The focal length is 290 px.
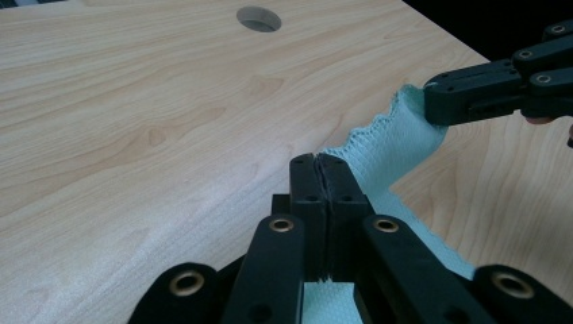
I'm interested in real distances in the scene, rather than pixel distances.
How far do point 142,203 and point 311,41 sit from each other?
0.243 metres

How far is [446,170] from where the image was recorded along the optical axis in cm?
25.5

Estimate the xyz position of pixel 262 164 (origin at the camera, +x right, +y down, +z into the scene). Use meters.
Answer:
(-0.017, 0.001, 0.215)

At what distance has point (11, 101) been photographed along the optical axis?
0.196 metres

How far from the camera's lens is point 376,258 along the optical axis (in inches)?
2.49

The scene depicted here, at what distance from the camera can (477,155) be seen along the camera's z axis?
276mm

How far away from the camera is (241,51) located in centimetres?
28.3

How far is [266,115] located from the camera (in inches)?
9.57

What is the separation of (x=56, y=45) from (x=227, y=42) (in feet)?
0.459

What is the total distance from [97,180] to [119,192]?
1.6 centimetres

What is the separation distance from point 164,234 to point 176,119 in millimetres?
89

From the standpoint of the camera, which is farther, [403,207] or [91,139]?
[403,207]

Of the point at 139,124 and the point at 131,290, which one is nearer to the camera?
the point at 131,290

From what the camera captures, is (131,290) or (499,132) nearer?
(131,290)

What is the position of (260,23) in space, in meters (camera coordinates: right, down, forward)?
(-0.030, -0.155, 0.327)

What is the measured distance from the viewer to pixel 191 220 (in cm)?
17.9

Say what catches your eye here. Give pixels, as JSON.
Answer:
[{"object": "cloth", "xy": [399, 145]}]

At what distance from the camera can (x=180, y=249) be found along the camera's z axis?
0.168 m
